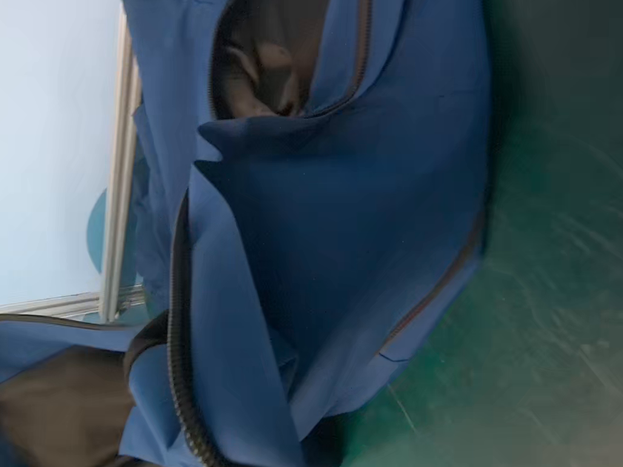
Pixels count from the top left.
How far into the scene is pixel (566,374), counting from the camera?
19.2 cm

How far into the scene is pixel (69,307), counting from the camera?
90.2 cm

How far into the scene is pixel (0,251), counting from the camera?
73.5 cm

How far into the scene is pixel (42,231), counting from the camera?
74.6 cm

